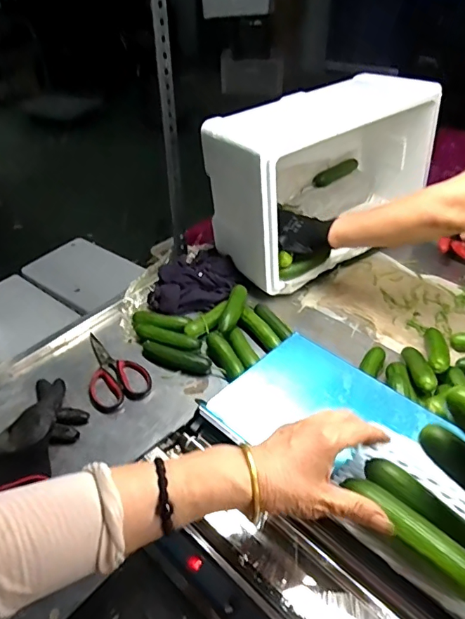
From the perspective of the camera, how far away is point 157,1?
775mm

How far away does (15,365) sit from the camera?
82.7cm

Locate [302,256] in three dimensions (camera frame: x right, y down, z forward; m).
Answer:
(0.136, -0.103, 0.915)

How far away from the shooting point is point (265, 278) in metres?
0.897

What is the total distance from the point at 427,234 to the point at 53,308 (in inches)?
53.50

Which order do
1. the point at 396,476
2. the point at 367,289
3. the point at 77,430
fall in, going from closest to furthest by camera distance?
the point at 396,476 < the point at 77,430 < the point at 367,289

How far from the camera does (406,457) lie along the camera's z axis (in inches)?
18.39

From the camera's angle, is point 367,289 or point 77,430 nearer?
point 77,430

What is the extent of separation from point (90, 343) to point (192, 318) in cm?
19.7

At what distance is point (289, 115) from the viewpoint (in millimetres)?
937

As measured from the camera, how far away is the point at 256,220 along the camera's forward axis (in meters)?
0.838

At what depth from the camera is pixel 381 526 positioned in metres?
0.371

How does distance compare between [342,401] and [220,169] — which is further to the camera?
[220,169]

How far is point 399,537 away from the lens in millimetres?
373

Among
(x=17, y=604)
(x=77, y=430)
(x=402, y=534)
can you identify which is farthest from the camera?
(x=77, y=430)

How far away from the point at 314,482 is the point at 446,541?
4.35 inches

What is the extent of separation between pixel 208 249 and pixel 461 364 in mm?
551

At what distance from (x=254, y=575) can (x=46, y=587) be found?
169 mm

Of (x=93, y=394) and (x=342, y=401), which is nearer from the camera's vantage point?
(x=342, y=401)

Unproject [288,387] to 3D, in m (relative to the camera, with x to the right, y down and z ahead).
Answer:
(0.066, 0.092, 0.556)

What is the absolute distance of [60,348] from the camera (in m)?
0.863

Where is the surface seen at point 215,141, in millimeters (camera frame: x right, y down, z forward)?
(-29, -298, 834)

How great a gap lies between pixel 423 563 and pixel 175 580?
0.726 ft
